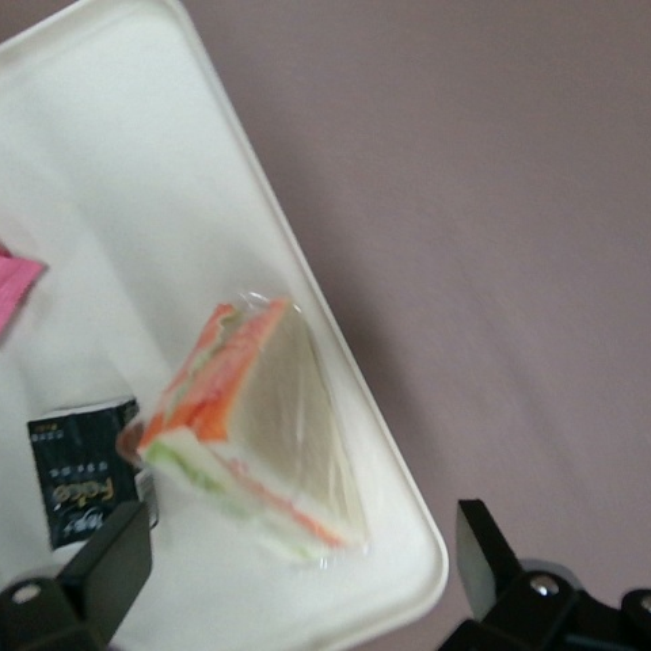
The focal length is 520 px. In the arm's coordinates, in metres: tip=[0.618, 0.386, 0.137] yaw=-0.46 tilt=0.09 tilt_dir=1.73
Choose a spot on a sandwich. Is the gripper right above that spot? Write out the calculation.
Sandwich: at (257, 431)
Where the gripper would land: (338, 407)
Error right in the image ≈ -0.026 m
Error up in the image ≈ 0.009 m, after correcting for the viewing angle (in raw pixels, the point is below the landing spot)
Image right, in the arm's axes = (cos(yaw), sin(yaw)) = (cos(-0.46), sin(-0.46)) = (0.896, -0.444)
Image up, in the arm's axes = (-sin(yaw), cos(yaw)) = (0.444, 0.896)
Move = error right × image right + error up × image up = -0.026 × (0.896, -0.444) + 0.009 × (0.444, 0.896) = (-0.019, 0.020) m
Goal = tip + move = (0.618, 0.386) + (-0.019, 0.020) = (0.599, 0.406) m
Length of the move = √((-0.019)² + 0.020²) = 0.028 m
Lined up (within 0.02 m)? 0.028 ≥ 0.02, so no
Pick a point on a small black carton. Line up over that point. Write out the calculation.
Small black carton: at (82, 469)
Where the gripper would land: (338, 407)
Error right in the image ≈ -0.133 m
Error up in the image ≈ -0.026 m
Image right, in the arm's axes = (cos(yaw), sin(yaw)) = (cos(-0.46), sin(-0.46)) = (0.896, -0.444)
Image up, in the arm's axes = (-sin(yaw), cos(yaw)) = (0.444, 0.896)
Move = error right × image right + error up × image up = -0.133 × (0.896, -0.444) + (-0.026) × (0.444, 0.896) = (-0.131, 0.036) m
Goal = tip + move = (0.618, 0.386) + (-0.131, 0.036) = (0.487, 0.422) m
Length of the move = √((-0.131)² + 0.036²) = 0.136 m
Lined up before moving (within 0.02 m)? 0.136 ≥ 0.02, so no
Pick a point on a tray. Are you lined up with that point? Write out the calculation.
Tray: at (76, 164)
Where the gripper would land: (338, 407)
Error right in the image ≈ -0.144 m
Error up in the image ≈ 0.140 m
Image right, in the arm's axes = (cos(yaw), sin(yaw)) = (cos(-0.46), sin(-0.46)) = (0.896, -0.444)
Image up, in the arm's axes = (-sin(yaw), cos(yaw)) = (0.444, 0.896)
Move = error right × image right + error up × image up = -0.144 × (0.896, -0.444) + 0.140 × (0.444, 0.896) = (-0.067, 0.189) m
Goal = tip + move = (0.618, 0.386) + (-0.067, 0.189) = (0.551, 0.575) m
Length of the move = √((-0.067)² + 0.189²) = 0.201 m
Lined up (within 0.02 m)? 0.201 ≥ 0.02, so no
